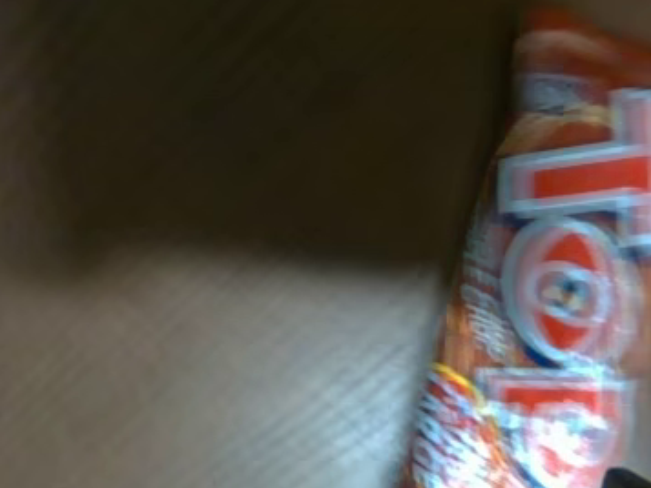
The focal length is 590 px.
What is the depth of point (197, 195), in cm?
14.1
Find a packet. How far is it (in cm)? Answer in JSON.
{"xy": [604, 201], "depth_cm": 12.9}
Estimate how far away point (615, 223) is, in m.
0.130
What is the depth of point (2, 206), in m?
0.140
